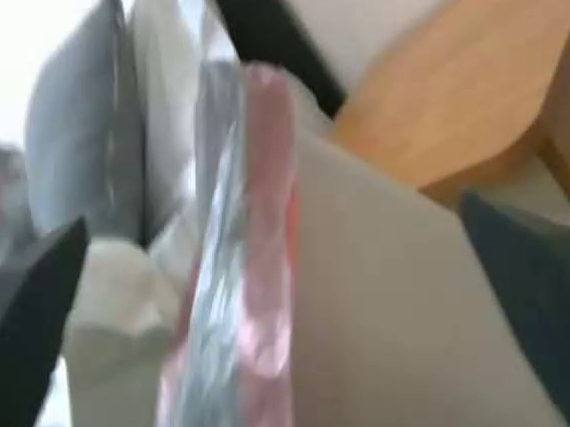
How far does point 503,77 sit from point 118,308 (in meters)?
0.387

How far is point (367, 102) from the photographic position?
0.642 meters

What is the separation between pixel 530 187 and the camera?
334 millimetres

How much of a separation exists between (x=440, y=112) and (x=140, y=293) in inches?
12.98

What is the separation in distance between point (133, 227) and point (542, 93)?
593mm

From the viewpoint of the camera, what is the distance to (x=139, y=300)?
0.518 m

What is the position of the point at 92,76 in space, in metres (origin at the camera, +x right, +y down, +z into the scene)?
(-0.293, -0.157, 0.716)

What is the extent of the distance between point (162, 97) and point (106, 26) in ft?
0.389

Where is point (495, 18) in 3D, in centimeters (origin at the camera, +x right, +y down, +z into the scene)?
(19.3, -13.6, 46.4)

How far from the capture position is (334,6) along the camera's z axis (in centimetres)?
77.0

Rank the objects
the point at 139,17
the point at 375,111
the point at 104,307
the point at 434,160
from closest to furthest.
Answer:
the point at 434,160
the point at 104,307
the point at 375,111
the point at 139,17

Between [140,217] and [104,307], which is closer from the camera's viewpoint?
[104,307]

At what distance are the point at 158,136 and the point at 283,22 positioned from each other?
0.256 m

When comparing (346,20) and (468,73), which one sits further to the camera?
(346,20)

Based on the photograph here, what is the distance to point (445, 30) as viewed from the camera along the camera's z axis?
0.560 m

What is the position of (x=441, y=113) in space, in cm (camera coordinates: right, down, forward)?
(13.1, -6.4, 42.2)

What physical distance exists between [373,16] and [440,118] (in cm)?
36.1

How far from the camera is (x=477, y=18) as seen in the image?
503mm

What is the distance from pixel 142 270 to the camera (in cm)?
54.3

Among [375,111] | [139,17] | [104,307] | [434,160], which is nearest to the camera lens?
[434,160]

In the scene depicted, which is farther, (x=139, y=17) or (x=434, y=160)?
(x=139, y=17)

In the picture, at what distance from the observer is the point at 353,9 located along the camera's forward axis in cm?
75.5

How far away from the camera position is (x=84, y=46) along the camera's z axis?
728 millimetres
